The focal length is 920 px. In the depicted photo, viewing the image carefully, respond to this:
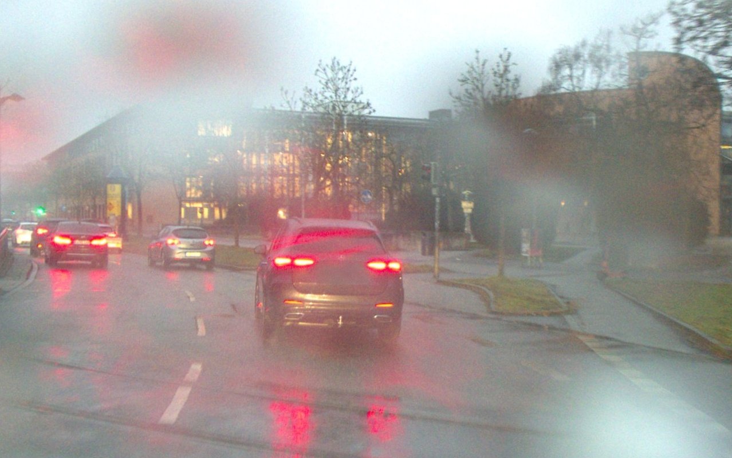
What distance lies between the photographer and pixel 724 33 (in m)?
13.0

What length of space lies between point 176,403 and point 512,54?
19.8m

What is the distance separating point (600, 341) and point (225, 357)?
212 inches

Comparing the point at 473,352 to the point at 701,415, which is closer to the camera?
the point at 701,415

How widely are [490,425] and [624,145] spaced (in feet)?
99.7

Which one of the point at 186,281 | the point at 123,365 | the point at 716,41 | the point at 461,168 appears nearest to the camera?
the point at 123,365

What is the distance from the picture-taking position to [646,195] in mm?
38241

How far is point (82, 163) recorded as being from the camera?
19604mm

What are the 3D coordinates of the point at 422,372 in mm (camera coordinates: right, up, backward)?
(701, -1705, -11495)

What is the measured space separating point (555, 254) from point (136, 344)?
27584 mm

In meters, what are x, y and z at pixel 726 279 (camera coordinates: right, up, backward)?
(8.93, -1.19, -22.42)

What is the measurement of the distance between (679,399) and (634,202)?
31.9 metres

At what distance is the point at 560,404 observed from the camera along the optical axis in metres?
7.59

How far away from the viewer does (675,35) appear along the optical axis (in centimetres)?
1359

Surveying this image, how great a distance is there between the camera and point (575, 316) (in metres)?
16.4

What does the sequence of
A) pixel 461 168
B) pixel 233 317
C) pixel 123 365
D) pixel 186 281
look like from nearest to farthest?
pixel 123 365 < pixel 233 317 < pixel 186 281 < pixel 461 168

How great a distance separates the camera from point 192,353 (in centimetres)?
1087

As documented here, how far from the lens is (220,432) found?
6.85 m

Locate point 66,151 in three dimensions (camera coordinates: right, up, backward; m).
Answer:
(-6.20, 1.53, -19.58)

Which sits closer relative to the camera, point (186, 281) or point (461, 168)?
point (186, 281)

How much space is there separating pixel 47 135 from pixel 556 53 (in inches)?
943

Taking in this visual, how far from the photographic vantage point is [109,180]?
65279 millimetres

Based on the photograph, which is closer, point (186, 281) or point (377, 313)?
point (377, 313)
